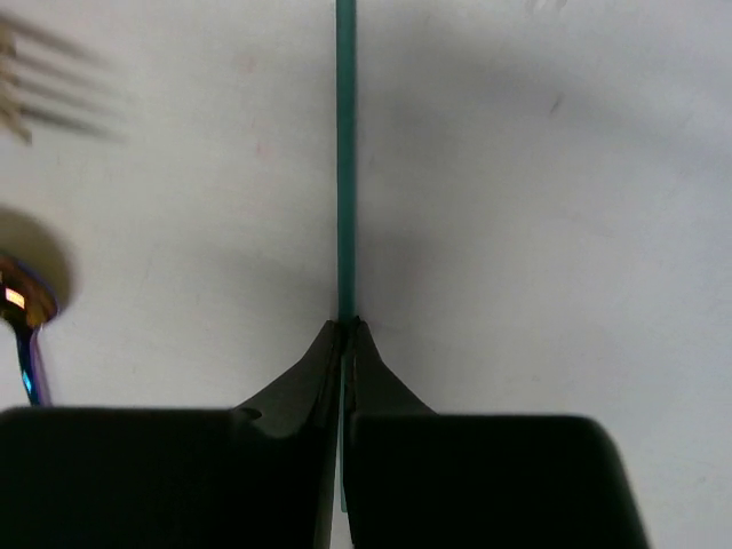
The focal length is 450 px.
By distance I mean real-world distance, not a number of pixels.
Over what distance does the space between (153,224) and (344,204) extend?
59 mm

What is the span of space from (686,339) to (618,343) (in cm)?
2.2

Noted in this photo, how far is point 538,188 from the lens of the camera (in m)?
0.123

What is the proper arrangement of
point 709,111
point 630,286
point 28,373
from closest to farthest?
point 709,111 → point 630,286 → point 28,373

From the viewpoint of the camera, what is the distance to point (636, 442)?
17.1 centimetres

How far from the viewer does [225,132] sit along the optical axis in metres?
0.120

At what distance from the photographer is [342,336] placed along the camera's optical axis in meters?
0.135

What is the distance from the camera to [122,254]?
0.141 m

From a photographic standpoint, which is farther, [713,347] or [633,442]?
[633,442]

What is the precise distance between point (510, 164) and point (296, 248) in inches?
2.60

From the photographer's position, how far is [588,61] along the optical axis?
10.7 centimetres

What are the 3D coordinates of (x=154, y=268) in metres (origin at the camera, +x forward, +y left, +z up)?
(0.143, 0.068, 0.004)

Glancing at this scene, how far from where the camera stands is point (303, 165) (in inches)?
4.86

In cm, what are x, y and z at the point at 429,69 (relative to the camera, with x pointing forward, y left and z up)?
(11.0, -1.6, 5.2)

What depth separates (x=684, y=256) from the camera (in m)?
0.131

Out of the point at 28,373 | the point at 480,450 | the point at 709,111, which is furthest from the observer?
the point at 28,373

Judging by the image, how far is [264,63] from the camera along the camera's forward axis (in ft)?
0.364

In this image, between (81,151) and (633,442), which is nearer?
(81,151)

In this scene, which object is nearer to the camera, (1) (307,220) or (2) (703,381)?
(1) (307,220)

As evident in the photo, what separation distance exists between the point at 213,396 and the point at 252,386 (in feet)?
0.056

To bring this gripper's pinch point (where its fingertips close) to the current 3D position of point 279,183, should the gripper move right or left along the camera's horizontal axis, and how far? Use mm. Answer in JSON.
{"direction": "left", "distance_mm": 18}

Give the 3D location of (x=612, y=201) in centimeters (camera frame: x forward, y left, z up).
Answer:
(12.4, -6.9, 2.2)

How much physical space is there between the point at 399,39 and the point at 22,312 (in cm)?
14.5

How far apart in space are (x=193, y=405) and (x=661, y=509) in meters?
0.201

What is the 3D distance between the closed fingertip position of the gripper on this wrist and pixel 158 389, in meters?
0.080

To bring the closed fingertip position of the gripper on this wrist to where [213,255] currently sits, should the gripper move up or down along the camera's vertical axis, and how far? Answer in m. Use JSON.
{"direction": "up", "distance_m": 0.025}

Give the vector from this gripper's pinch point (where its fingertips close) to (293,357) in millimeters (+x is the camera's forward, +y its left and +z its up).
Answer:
(9, 20, -10)
